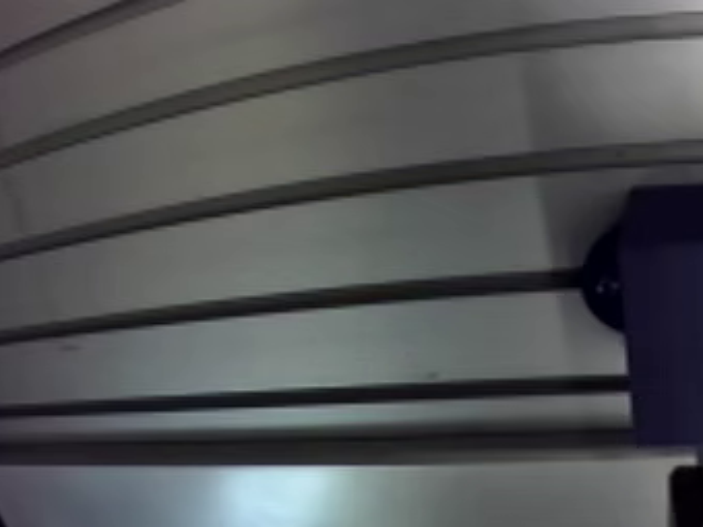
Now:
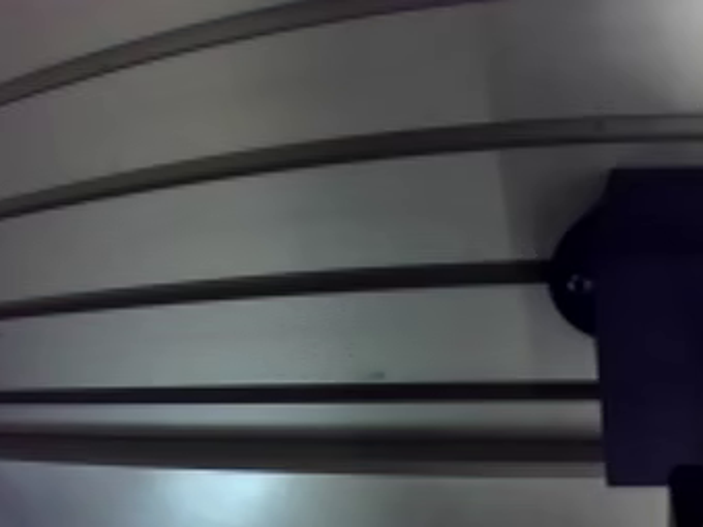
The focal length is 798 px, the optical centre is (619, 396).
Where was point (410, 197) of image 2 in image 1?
[460, 217]
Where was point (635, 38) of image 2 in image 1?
[647, 78]
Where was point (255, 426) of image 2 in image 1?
[318, 427]
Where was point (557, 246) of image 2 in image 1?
[587, 255]
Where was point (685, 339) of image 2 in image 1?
[696, 319]
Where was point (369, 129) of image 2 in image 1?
[425, 159]
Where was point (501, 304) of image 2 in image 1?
[540, 309]
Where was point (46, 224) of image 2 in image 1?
[127, 246]
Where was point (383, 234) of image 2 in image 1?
[437, 250]
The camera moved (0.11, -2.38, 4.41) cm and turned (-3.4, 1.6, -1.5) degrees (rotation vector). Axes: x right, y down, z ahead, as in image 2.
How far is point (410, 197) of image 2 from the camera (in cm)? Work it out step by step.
In image 1: (460, 217)
Lens distortion: too large to triangulate
Estimated depth ~ 25.8 cm
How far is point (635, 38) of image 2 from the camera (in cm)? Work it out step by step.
In image 1: (647, 78)
Lens distortion: too large to triangulate
Estimated depth ~ 22.4 cm
